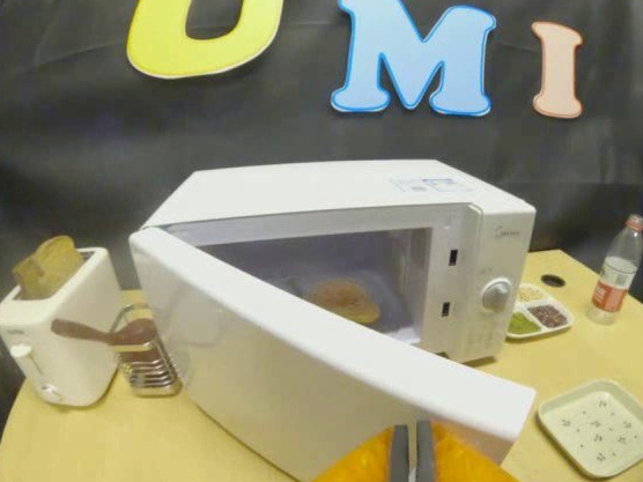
Input: Is the white microwave @ (x=364, y=222) further away from the camera than the point at (x=235, y=54)?
Output: nope
Input: Am I right that the pale square plate @ (x=601, y=427) is closer to the camera than the plastic bottle @ (x=616, y=271), or not?
Output: yep
Input: Checking: how far is the microwave door @ (x=318, y=378) from my camera right now, in m? Roughly is fine.
Output: about 0.17 m
Input: How far from the camera would you say the point at (x=567, y=313) is, in m? Roughly is fine.
Output: about 0.56 m
Input: What margin of depth does the point at (x=117, y=111) have over the point at (x=377, y=469), in m? Roughly is fine.
Output: about 0.49 m
Input: The point at (x=167, y=419) — depth, in m? Roughly is fine.
Output: about 0.41 m
